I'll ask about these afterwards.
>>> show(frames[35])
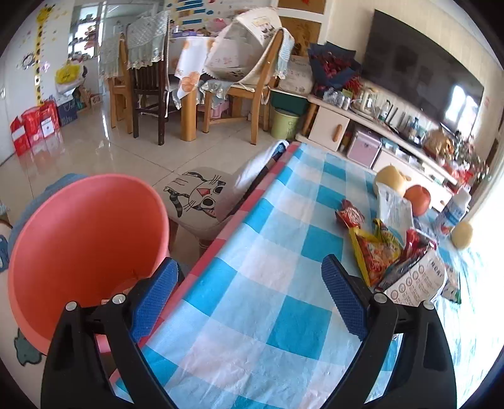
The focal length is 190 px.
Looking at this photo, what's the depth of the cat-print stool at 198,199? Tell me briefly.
Close to 21.3 inches.

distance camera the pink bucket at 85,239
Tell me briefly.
Maybe 8.4 inches.

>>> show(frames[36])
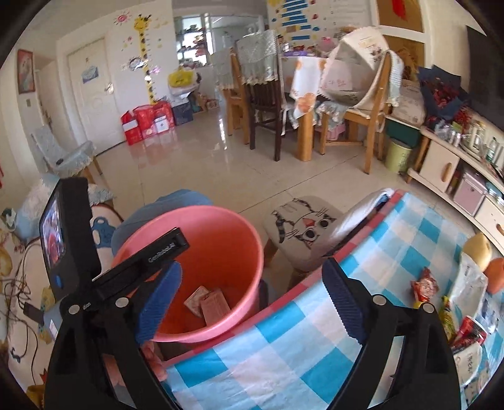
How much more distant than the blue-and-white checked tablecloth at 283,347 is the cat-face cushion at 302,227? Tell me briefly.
My estimate is 15.5 inches.

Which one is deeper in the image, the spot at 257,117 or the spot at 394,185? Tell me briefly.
The farther one is the spot at 257,117.

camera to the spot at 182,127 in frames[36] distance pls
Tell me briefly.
It's 99.7 inches away.

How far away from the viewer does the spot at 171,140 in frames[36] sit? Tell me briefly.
It's roughly 84.7 inches from the lens.

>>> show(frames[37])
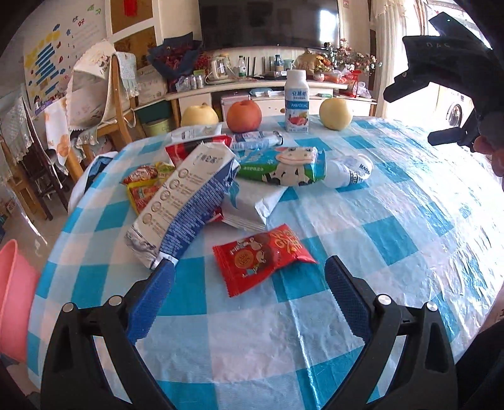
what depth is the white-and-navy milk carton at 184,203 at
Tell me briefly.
6.0 inches or so.

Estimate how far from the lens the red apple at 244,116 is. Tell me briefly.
It's 14.3 inches away.

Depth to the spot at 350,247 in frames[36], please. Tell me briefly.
Looks like 11.1 inches.

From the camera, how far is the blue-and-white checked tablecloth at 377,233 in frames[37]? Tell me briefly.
I'd say 6.9 inches.

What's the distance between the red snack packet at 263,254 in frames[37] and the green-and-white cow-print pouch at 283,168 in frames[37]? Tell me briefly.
Roughly 4.0 inches.

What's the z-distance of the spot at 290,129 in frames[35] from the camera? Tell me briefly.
Roughly 58.3 inches from the viewpoint.

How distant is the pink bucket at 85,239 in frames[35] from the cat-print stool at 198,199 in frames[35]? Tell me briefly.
My estimate is 13.9 inches.

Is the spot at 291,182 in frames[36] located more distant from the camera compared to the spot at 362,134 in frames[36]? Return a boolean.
false

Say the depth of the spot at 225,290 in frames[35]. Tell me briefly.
Around 6.9 inches.

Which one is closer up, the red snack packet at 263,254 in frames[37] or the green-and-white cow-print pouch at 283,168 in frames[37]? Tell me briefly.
The red snack packet, by the look of it.

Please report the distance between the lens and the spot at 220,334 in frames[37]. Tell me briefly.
Close to 4.7 inches.

